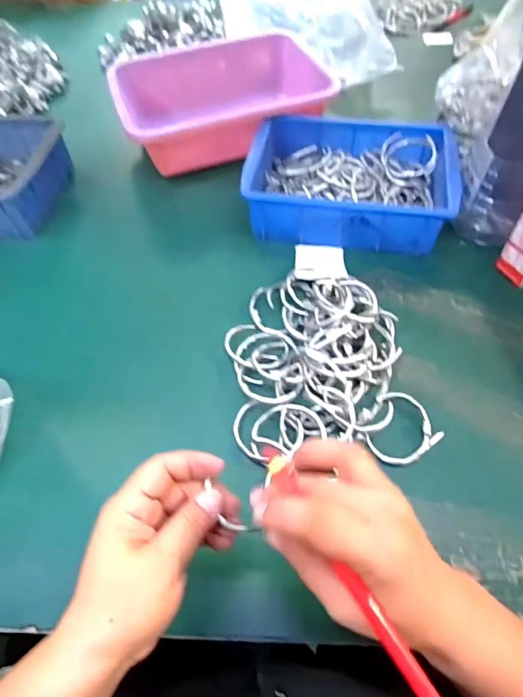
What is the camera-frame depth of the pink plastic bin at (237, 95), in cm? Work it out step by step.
Edge pixels: (122, 126), (328, 72)
Real size across the line of sight ≈ 31.9 cm
Size in pixels = √((328 - 122)² + (126 - 72)²) = 213 px
Focal length ≈ 430 px
Distance from the camera = focal length × real size / size in pixels = 430 × 31.9 / 213 = 64.4 cm
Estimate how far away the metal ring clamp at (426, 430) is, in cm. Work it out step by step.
Edge pixels: (381, 395), (427, 452)
Real size across the line of sight ≈ 6.7 cm
Size in pixels = √((427 - 381)² + (452 - 395)²) = 73 px
Distance from the camera = focal length × real size / size in pixels = 430 × 6.7 / 73 = 39.5 cm
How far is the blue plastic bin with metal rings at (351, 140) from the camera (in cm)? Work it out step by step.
Edge pixels: (240, 177), (462, 191)
Real size across the line of sight ≈ 27.9 cm
Size in pixels = √((462 - 240)² + (191 - 177)²) = 222 px
Distance from the camera = focal length × real size / size in pixels = 430 × 27.9 / 222 = 54.0 cm
